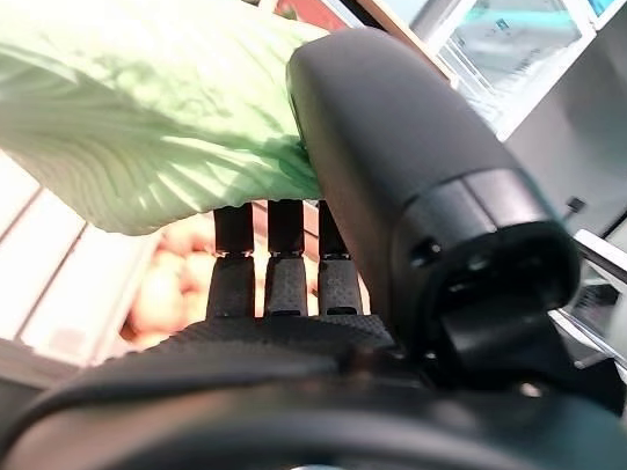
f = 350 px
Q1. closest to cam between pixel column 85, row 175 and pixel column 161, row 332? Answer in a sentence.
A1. Pixel column 85, row 175 sits closer.

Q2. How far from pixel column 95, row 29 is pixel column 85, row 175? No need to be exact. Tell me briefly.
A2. Just about 5cm.

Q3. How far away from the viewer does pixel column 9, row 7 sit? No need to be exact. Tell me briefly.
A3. 10cm, roughly.

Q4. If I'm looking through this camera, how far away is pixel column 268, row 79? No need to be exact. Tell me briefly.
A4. Roughly 13cm.

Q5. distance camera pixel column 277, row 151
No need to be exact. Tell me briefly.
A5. Somewhere near 14cm.

